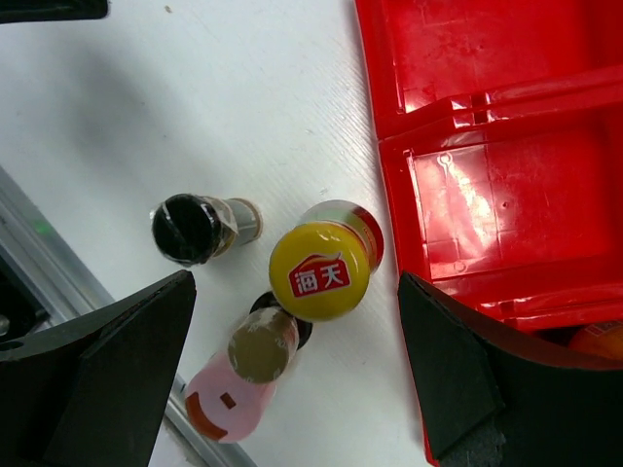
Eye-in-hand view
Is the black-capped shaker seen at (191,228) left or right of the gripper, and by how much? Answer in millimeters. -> 62 millimeters to the left
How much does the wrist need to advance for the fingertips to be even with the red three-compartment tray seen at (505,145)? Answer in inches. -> roughly 6.1 inches
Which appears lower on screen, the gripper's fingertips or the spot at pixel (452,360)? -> the spot at pixel (452,360)
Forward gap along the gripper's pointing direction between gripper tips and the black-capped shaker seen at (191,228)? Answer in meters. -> roughly 0.058 meters
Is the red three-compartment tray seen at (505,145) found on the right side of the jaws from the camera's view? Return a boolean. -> true
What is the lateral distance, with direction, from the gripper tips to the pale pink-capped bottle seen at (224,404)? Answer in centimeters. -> 4.4 centimeters to the left
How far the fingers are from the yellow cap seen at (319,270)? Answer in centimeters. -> roughly 3.0 centimeters
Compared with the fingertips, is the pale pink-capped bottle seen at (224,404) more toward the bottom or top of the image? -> bottom
